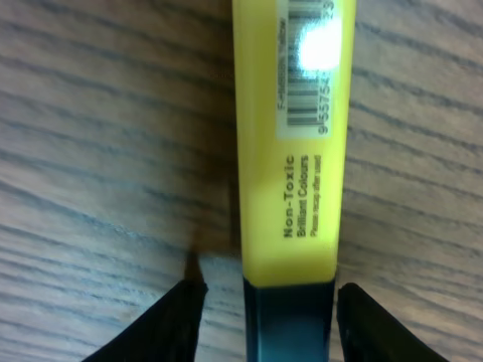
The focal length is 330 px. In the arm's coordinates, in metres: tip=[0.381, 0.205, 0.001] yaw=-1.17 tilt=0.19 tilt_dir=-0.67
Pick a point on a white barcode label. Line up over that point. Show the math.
White barcode label: pixel (309, 24)
Where the gripper would land: (271, 299)
Gap right in the image ≈ 0.006 m
Gap up in the image ≈ 0.071 m
Image right, in the arm's axes = (cos(yaw), sin(yaw)) = (cos(-1.17), sin(-1.17)) = (0.390, -0.921)
Image up, in the arm's axes = (-sin(yaw), cos(yaw)) = (0.921, 0.390)
Move = gap right × image right + gap up × image up = 0.006 × (0.390, -0.921) + 0.071 × (0.921, 0.390) = (0.068, 0.022) m
Target = tip + move = (0.381, 0.205) + (0.068, 0.022) = (0.449, 0.227) m
Length of the move = √(0.068² + 0.022²) = 0.071 m
Lined up before the move (within 0.02 m)? 0.071 ≥ 0.02, so no
